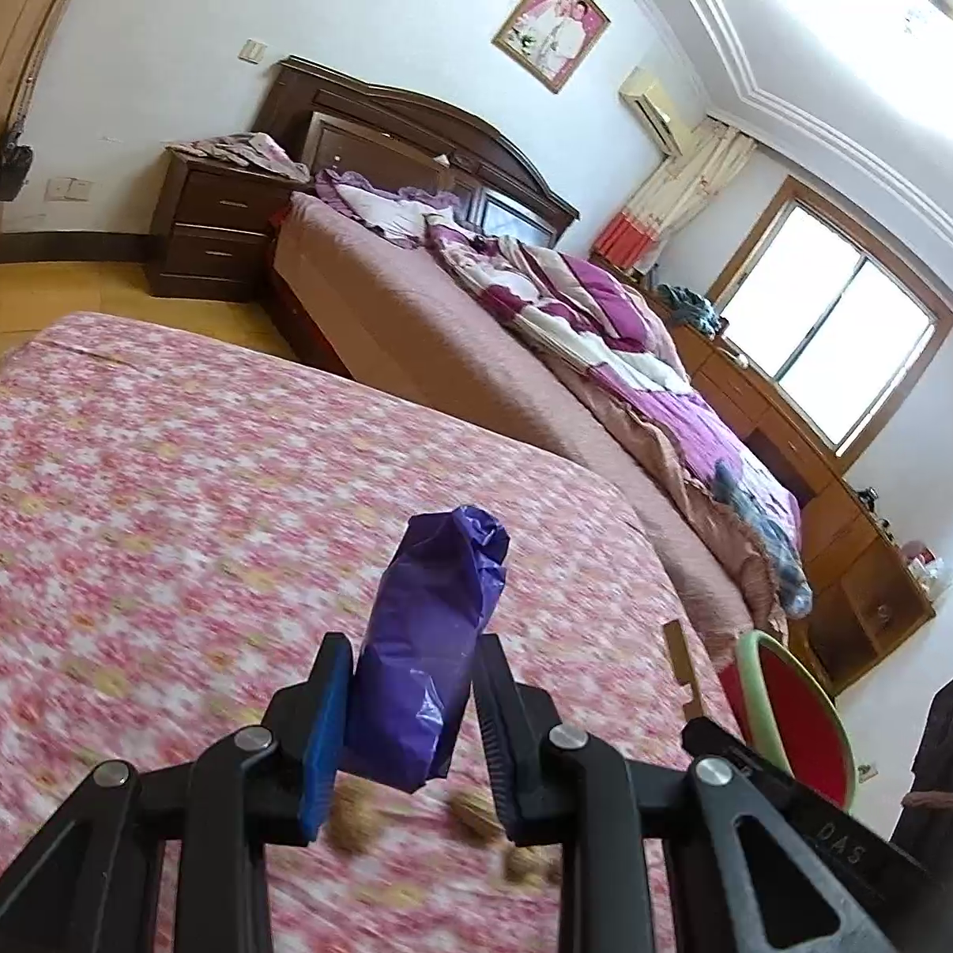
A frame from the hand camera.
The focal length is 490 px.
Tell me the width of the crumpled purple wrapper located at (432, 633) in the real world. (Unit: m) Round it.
0.03 m
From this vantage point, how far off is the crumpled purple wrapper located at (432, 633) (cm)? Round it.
11 cm
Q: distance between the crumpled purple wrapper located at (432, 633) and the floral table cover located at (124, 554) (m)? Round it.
0.16 m
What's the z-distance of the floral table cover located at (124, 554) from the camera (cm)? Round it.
19 cm
